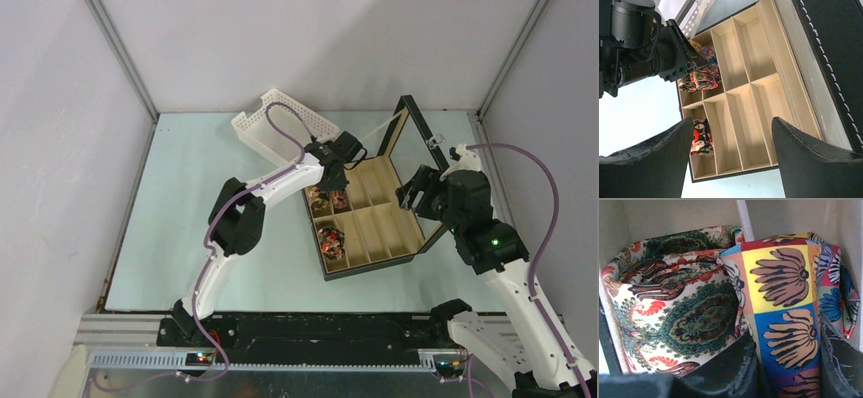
Operator: How far apart, point to point, are the spot at pixel (703,345) and the spot at pixel (767,287), in centimetres? Number only.
Robot: 4.8
Operator: What's the distance between the spot at pixel (792,385) and the spot at pixel (683,248), in centimetres? Number only.
Robot: 10.8
Operator: If I'm looking through this camera, how far away is the spot at pixel (812,367), in centimetres? Number only.
Robot: 8.1
Operator: whats closer to the camera the spot at pixel (725,274) or the spot at pixel (767,287)
Robot: spot at pixel (767,287)
Operator: For this image, determine the depth of the spot at pixel (792,385). Measure in centimetres. Number only.
Robot: 10.1
Operator: Distance of the spot at pixel (683,248) from the lens, in centimetres? Number only.
Robot: 18.0
Operator: The spot at pixel (703,345) — depth, in centimetres? Number only.
Robot: 13.3
Operator: Find the distance between the spot at pixel (781,282) and the camera. Measure in centimetres. Number only.
Robot: 9.6
